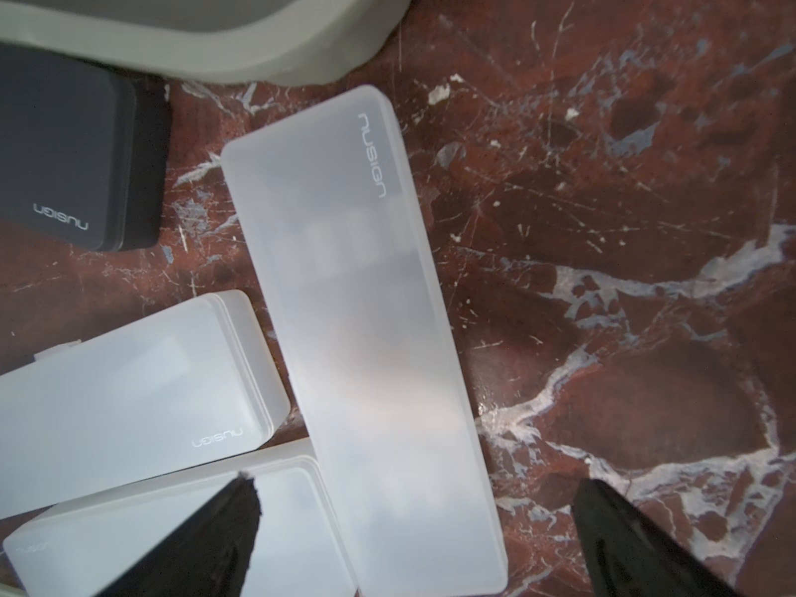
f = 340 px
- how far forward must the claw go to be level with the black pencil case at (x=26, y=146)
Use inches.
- Approx. 3.4 inches.
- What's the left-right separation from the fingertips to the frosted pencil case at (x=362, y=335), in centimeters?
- Looks like 2.3 centimeters left.
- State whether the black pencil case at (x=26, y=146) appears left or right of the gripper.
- Should be left.
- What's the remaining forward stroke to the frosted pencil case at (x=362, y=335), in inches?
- About 2.1 inches.
